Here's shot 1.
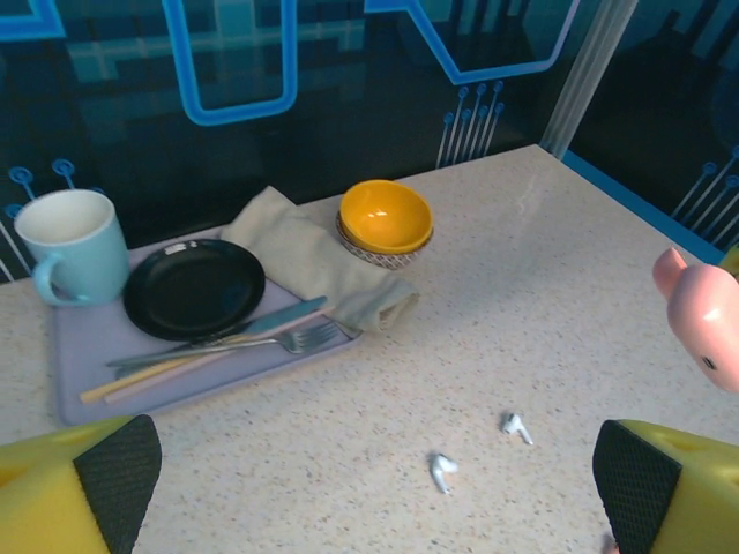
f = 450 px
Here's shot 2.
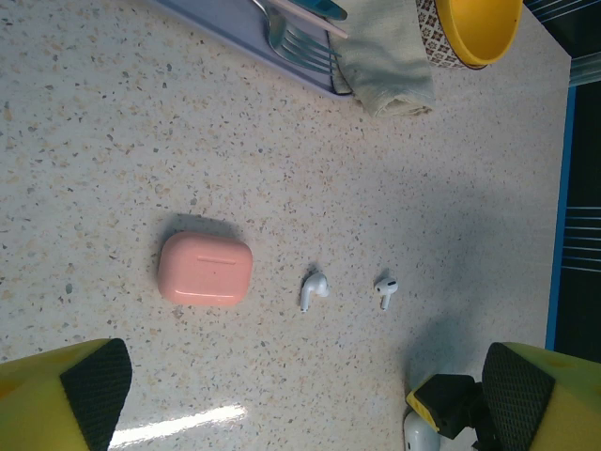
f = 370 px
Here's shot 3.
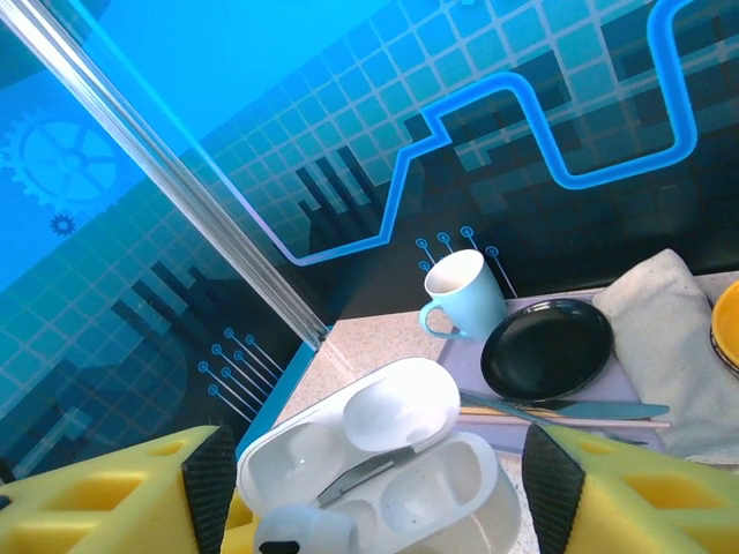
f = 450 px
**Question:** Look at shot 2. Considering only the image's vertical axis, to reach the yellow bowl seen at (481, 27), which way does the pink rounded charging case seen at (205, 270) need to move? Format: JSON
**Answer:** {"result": "up"}

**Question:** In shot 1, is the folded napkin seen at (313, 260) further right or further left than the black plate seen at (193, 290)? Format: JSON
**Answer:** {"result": "right"}

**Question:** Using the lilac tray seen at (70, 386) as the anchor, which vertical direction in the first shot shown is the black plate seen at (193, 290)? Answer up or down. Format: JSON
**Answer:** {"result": "up"}

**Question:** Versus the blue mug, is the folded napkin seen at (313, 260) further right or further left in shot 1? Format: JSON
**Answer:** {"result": "right"}

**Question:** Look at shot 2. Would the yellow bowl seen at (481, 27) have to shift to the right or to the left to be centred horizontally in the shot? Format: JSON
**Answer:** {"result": "left"}

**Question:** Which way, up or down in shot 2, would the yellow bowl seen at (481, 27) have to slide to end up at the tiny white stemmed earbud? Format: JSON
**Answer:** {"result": "down"}

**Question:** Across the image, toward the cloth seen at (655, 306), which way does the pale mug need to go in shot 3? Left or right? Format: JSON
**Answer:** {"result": "right"}

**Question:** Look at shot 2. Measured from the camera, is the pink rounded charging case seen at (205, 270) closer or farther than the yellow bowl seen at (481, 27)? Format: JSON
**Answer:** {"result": "closer"}

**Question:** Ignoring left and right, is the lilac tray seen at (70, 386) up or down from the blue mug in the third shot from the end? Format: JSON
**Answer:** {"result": "down"}

